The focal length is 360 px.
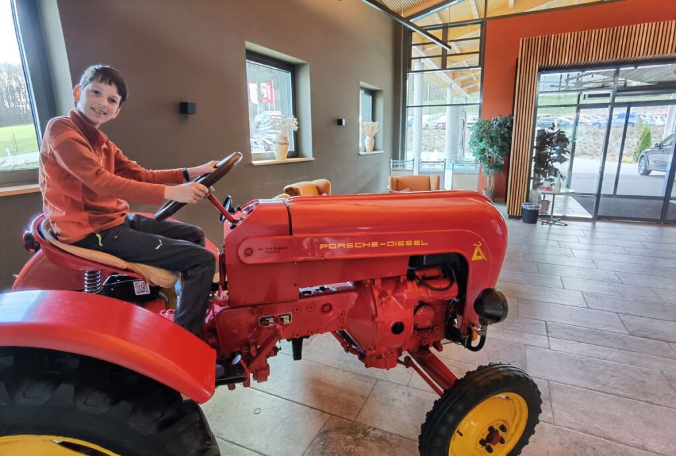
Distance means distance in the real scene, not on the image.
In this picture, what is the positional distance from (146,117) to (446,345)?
269 centimetres

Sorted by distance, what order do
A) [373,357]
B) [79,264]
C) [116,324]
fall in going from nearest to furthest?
[116,324]
[79,264]
[373,357]

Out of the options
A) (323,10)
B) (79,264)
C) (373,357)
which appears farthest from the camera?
(323,10)

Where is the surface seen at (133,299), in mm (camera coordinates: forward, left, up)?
(1655, 941, -330)

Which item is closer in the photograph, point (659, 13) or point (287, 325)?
point (287, 325)

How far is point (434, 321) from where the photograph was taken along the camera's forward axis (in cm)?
155

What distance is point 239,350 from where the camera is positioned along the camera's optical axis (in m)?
1.43

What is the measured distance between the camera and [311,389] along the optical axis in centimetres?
196

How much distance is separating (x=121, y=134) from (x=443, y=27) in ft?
24.9

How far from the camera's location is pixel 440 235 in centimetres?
141

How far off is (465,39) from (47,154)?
8.45 metres

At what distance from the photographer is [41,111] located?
2.29 m

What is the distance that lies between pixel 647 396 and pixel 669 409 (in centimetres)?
10

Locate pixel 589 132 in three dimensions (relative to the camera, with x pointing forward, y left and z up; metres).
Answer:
(6.02, -4.19, 1.60)

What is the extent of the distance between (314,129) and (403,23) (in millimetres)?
2312

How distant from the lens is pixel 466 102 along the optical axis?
815 centimetres

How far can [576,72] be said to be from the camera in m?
5.77

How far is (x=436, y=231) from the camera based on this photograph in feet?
4.60

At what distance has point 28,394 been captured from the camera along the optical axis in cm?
83

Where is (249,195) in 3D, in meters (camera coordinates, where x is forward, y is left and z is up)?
(3.96, 0.97, 0.36)

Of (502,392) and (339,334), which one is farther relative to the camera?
(339,334)

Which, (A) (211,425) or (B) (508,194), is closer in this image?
(A) (211,425)

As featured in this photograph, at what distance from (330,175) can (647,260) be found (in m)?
4.15
